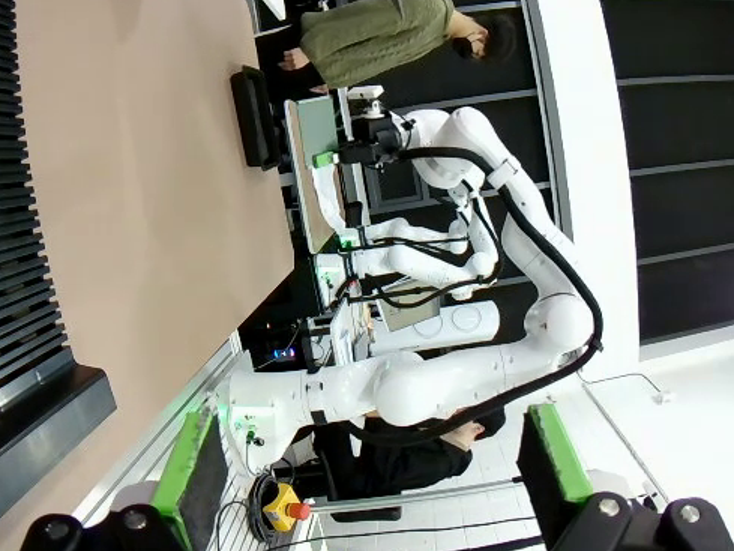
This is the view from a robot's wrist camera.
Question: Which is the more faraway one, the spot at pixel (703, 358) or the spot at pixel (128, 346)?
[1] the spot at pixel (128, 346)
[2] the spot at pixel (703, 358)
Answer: 2

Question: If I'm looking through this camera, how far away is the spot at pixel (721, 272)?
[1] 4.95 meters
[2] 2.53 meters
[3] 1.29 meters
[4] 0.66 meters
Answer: 1

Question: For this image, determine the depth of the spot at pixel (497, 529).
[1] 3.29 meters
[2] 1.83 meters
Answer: 1

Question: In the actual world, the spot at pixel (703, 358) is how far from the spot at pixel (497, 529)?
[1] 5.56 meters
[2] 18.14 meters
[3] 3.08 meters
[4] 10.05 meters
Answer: 3

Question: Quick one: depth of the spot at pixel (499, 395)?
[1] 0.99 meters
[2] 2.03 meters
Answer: 1

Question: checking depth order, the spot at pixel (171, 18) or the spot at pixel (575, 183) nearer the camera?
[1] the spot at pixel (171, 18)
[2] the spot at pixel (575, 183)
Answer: 1

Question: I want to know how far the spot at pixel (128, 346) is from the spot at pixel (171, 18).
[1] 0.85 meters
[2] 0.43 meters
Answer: 2

